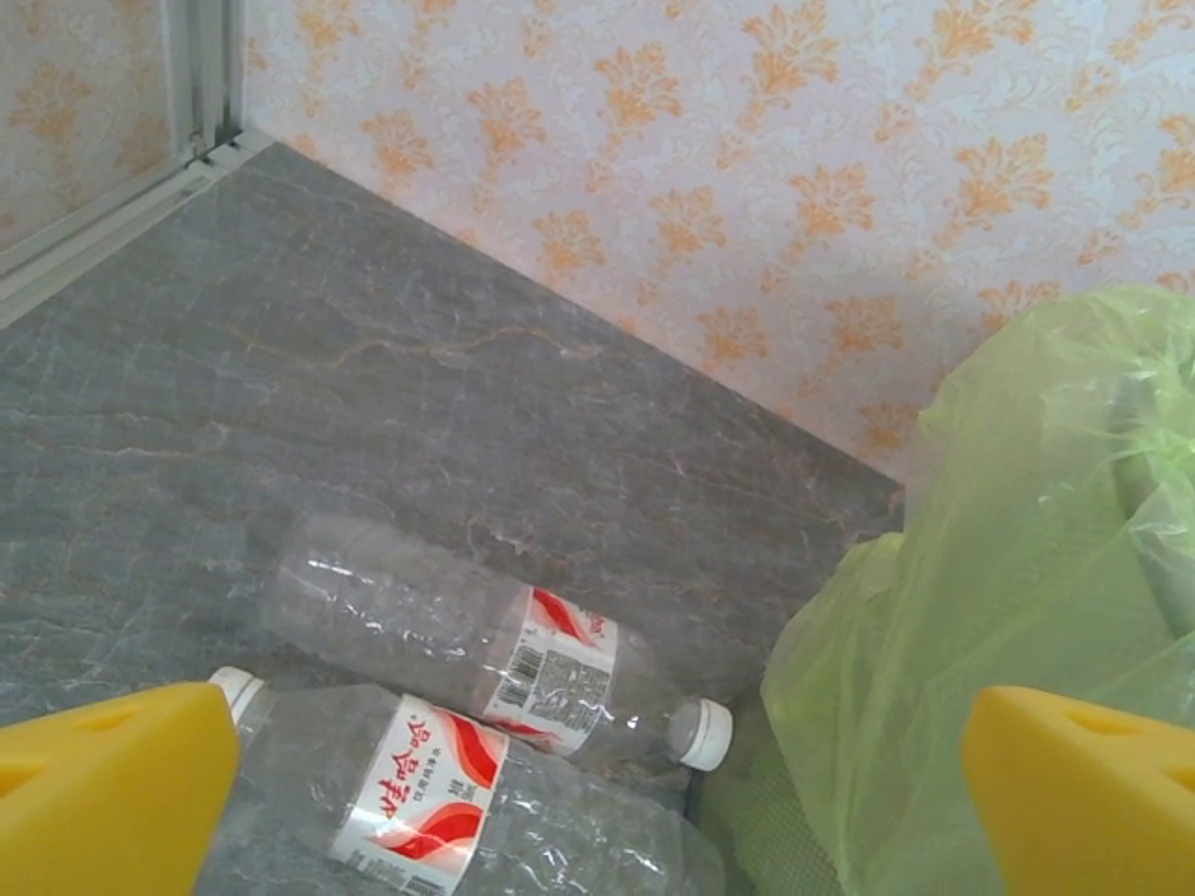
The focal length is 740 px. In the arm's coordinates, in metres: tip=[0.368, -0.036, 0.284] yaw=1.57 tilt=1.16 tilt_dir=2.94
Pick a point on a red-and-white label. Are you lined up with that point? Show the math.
Red-and-white label: pixel (417, 820)
Spot straight below the gripper: below the picture
Gap right in the picture ≈ 0.019 m
Gap up in the picture ≈ 0.028 m
Picture right, in the arm's axes = (cos(yaw), sin(yaw)) = (cos(1.57), sin(1.57)) = (0.001, 1.000)
Picture up, in the arm's axes = (-sin(yaw), cos(yaw)) = (-1.000, 0.001)
Move = gap right * picture right + gap up * picture up = 0.019 * (0.001, 1.000) + 0.028 * (-1.000, 0.001) = (-0.028, 0.019) m
Target = tip + move = (0.368, -0.036) + (-0.028, 0.019) = (0.340, -0.017) m
Length of the move = sqrt((-0.028)^2 + 0.019^2) = 0.034 m
Lined up (within 0.02 m)? 0.034 >= 0.02, so no
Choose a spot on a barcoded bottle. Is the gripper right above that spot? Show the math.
Barcoded bottle: pixel (383, 605)
Spot straight below the gripper: below the picture
Gap right in the picture ≈ -0.007 m
Gap up in the picture ≈ 0.110 m
Picture right, in the arm's axes = (cos(yaw), sin(yaw)) = (cos(1.57), sin(1.57)) = (0.001, 1.000)
Picture up, in the arm's axes = (-sin(yaw), cos(yaw)) = (-1.000, 0.001)
Move = gap right * picture right + gap up * picture up = -0.007 * (0.001, 1.000) + 0.110 * (-1.000, 0.001) = (-0.110, -0.007) m
Target = tip + move = (0.368, -0.036) + (-0.110, -0.007) = (0.258, -0.043) m
Length of the move = sqrt((-0.110)^2 + (-0.007)^2) = 0.110 m
Lined up (within 0.02 m)? 0.110 >= 0.02, so no
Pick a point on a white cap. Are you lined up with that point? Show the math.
White cap: pixel (247, 686)
Spot straight below the gripper: below the picture
Gap right in the picture ≈ -0.053 m
Gap up in the picture ≈ 0.074 m
Picture right, in the arm's axes = (cos(yaw), sin(yaw)) = (cos(1.57), sin(1.57)) = (0.001, 1.000)
Picture up, in the arm's axes = (-sin(yaw), cos(yaw)) = (-1.000, 0.001)
Move = gap right * picture right + gap up * picture up = -0.053 * (0.001, 1.000) + 0.074 * (-1.000, 0.001) = (-0.074, -0.053) m
Target = tip + move = (0.368, -0.036) + (-0.074, -0.053) = (0.294, -0.089) m
Length of the move = sqrt((-0.074)^2 + (-0.053)^2) = 0.091 m
Lined up (within 0.02 m)? 0.091 >= 0.02, so no
